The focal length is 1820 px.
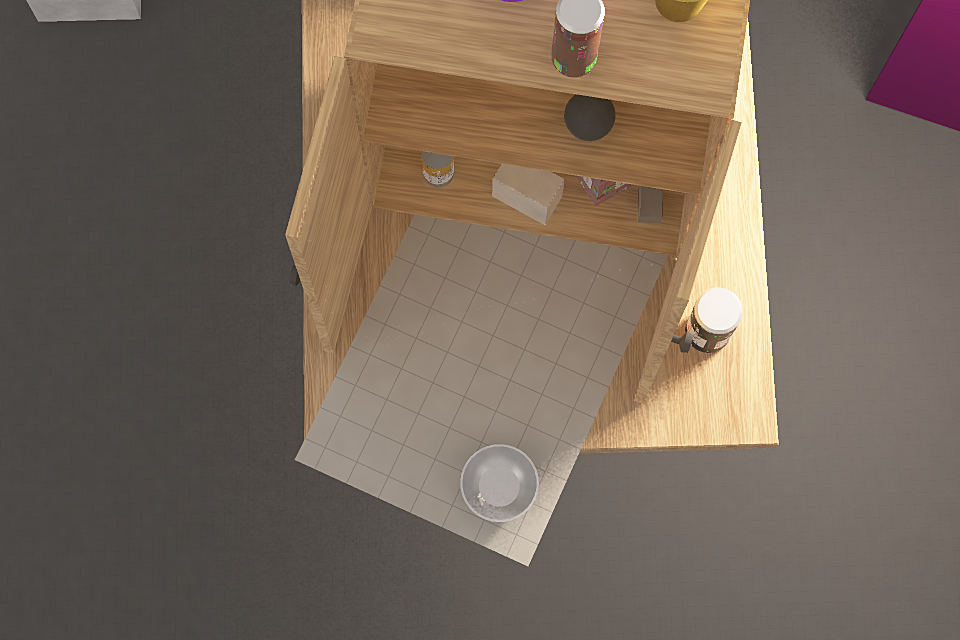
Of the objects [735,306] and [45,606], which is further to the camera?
[45,606]

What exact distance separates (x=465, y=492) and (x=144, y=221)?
1231 millimetres

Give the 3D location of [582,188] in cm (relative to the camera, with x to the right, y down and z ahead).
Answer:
(15.0, -19.3, 266.1)

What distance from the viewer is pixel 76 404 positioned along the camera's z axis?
340.6cm

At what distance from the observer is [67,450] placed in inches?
133.22

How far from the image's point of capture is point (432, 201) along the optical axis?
2655 millimetres

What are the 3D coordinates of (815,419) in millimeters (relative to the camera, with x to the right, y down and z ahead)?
(629, 186, 3405)

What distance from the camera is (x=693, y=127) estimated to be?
2.388 meters

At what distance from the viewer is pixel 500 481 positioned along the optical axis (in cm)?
255.3

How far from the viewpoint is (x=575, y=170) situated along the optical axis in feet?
7.783

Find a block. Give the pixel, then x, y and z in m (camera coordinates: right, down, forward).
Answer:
[650,205], at (0.246, -0.165, 2.624)

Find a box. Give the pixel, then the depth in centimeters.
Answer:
[528,190], 257.4 centimeters

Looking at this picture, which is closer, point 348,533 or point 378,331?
point 378,331

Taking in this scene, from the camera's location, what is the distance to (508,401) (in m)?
2.586

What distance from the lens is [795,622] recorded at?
331.1cm

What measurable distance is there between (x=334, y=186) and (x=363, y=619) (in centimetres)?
127.7

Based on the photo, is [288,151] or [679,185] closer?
[679,185]

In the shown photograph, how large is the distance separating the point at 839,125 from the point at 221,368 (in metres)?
1.286

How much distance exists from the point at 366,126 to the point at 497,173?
0.264 meters
